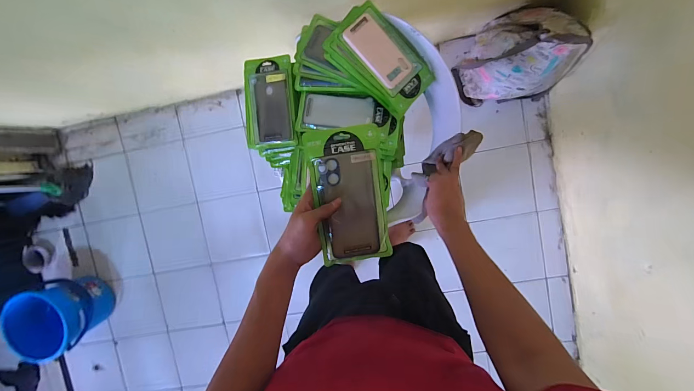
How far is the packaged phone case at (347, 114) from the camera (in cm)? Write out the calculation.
Edges: (300, 116), (395, 123)
Actual span ≈ 21.7 cm
Span in pixels = sqrt((395 - 300)^2 + (123 - 116)^2) = 95 px
Focal length ≈ 310 px
Depth = focal length * actual span / span in pixels = 310 * 21.7 / 95 = 70.8 cm
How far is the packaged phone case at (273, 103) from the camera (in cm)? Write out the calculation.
Edges: (268, 57), (276, 148)
Actual span ≈ 21.4 cm
Span in pixels = sqrt((276 - 268)^2 + (148 - 57)^2) = 91 px
Depth = focal length * actual span / span in pixels = 310 * 21.4 / 91 = 72.9 cm
